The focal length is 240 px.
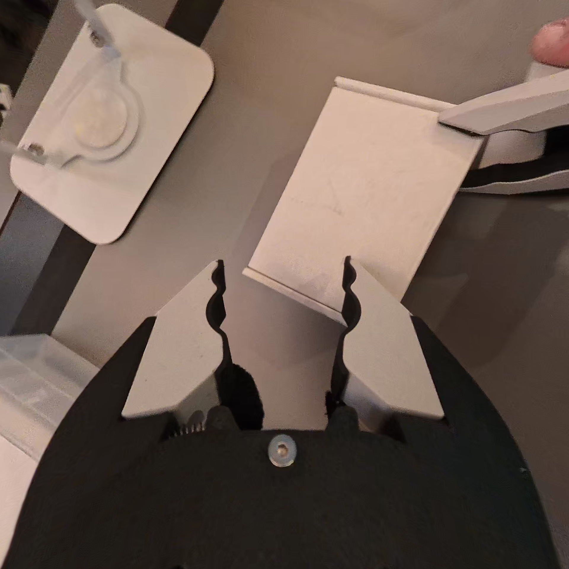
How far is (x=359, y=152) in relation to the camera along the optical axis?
0.164 meters

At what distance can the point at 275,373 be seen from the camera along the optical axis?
22.6 centimetres

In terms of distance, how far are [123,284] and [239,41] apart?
272mm

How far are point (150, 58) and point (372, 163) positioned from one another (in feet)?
0.867

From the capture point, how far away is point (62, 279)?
26.2 centimetres

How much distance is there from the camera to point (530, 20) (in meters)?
0.200

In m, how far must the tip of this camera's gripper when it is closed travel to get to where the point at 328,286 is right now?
0.037

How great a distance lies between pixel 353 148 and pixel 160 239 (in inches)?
7.84

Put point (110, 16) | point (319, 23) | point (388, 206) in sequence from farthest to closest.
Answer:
point (110, 16) → point (319, 23) → point (388, 206)

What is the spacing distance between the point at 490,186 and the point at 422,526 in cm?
23.0

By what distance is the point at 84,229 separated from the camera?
10.05 inches

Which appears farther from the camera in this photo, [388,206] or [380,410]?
[388,206]

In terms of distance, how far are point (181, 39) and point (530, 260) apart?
0.387 meters

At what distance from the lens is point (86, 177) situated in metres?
0.256

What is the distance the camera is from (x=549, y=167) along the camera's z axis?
0.542 ft

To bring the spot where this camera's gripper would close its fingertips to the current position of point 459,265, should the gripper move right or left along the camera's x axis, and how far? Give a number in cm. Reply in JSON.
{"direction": "right", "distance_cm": 15.1}

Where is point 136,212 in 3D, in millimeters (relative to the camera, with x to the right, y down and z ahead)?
(-156, -75, 251)

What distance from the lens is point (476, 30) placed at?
206 mm

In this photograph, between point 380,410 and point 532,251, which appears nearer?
point 380,410

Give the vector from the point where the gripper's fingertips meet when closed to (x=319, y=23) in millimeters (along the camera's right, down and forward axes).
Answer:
(33, -232, 75)

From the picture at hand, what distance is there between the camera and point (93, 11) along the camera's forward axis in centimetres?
21.1

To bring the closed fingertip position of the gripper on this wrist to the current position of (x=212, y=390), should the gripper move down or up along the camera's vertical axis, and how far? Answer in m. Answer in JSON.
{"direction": "down", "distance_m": 0.046}

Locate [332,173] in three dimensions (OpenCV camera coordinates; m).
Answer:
(0.034, -0.078, 0.168)

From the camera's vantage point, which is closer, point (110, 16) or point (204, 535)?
point (204, 535)

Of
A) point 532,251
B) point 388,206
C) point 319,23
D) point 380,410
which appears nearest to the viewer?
point 380,410

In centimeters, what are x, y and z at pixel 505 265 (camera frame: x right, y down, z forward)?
(18.5, -1.6, 20.0)

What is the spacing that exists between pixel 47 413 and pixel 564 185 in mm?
409
